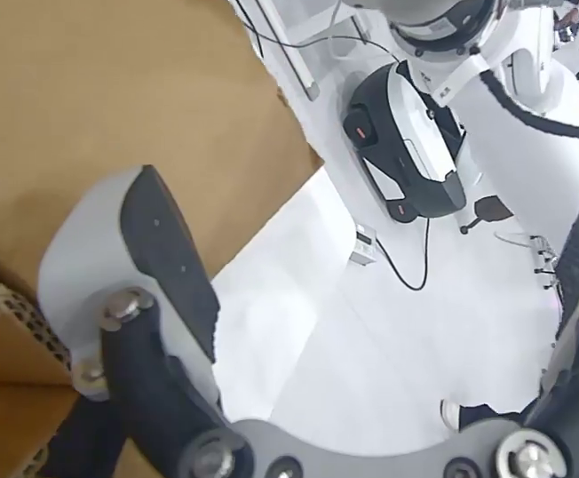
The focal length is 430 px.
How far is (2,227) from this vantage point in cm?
11.7

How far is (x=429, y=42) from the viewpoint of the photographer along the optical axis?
21.3 cm

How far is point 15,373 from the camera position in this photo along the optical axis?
5.96 inches

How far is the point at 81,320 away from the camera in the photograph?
0.09 meters

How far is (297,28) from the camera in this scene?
1.67m

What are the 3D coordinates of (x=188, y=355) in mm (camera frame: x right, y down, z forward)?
(-19, 22, 90)

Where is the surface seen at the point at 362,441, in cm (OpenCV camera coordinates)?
(28.3, 77.5, 170.1)

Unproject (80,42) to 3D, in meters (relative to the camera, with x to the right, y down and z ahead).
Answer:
(-0.061, -0.057, 0.127)

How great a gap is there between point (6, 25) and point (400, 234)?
2.05m

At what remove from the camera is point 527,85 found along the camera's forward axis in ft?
0.84

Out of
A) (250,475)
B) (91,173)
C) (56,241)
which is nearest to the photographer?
(250,475)

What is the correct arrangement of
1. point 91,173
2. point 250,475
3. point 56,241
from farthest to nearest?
point 91,173 > point 56,241 > point 250,475

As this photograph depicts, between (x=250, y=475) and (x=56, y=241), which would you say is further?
(x=56, y=241)

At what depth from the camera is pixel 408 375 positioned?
198.0cm

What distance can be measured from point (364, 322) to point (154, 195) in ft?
5.77

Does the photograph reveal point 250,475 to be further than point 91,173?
No

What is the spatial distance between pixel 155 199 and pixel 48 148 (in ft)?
0.12

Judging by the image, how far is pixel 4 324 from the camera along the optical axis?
0.420 ft

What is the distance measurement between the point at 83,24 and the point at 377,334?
1.85 meters

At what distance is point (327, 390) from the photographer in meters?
1.60

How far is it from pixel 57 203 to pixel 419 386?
214.4 centimetres
